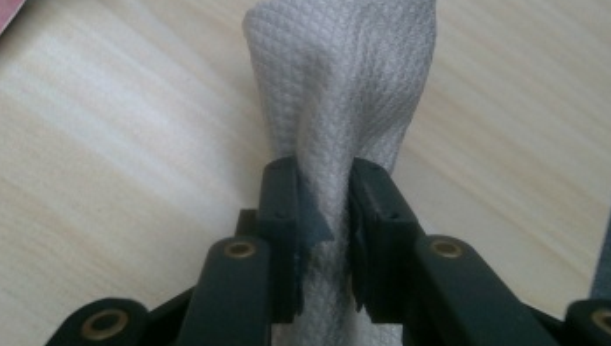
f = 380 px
Measured in 3D, the distance from the white woven cloth near (345, 65) to pixel (335, 201) is 0.032 m.
Given pixel (571, 193) and pixel (356, 180), the farther one from the lens is pixel (571, 193).
From where the picture was taken, the white woven cloth near (345, 65) is about 0.089 m away.
